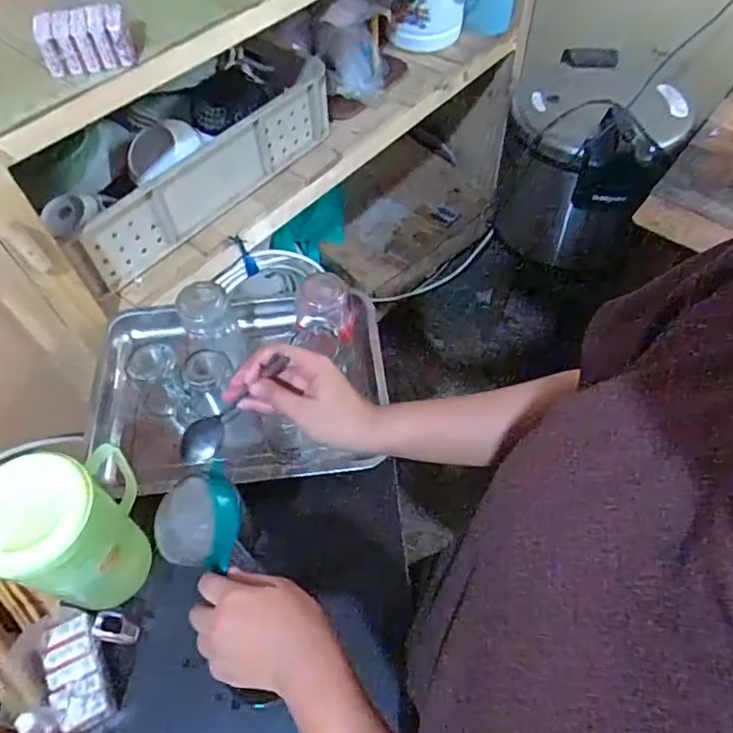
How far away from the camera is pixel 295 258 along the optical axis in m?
1.10

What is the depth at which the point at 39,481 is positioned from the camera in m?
0.51

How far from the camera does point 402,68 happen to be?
125.7 centimetres

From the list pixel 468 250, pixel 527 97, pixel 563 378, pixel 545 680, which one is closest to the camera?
pixel 545 680

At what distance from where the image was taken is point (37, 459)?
51.7 cm

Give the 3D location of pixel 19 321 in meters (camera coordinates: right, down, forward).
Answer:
(-0.486, -0.063, 0.792)

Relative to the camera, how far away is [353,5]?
1173mm

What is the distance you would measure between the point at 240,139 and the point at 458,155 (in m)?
0.95

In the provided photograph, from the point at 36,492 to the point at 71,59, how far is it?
513 mm

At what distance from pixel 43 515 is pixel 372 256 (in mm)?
1195

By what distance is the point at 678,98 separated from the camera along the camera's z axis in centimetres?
118.9

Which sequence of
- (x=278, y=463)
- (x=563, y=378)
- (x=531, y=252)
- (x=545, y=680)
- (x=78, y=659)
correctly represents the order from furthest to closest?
(x=531, y=252) > (x=278, y=463) > (x=78, y=659) > (x=563, y=378) > (x=545, y=680)

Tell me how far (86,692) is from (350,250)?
1249 millimetres

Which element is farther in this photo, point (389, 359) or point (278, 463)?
point (389, 359)

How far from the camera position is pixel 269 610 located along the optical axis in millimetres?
438

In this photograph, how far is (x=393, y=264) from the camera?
1.58 meters

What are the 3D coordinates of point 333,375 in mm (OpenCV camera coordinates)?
(-28, 8, 491)

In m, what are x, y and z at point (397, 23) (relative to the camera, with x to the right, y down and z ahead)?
(0.066, -0.740, 1.220)

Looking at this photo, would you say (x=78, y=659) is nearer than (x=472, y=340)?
Yes

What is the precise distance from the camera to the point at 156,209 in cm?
91.2

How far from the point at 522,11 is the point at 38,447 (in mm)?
1344

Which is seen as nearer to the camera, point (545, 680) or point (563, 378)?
point (545, 680)

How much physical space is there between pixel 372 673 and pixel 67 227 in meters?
0.80
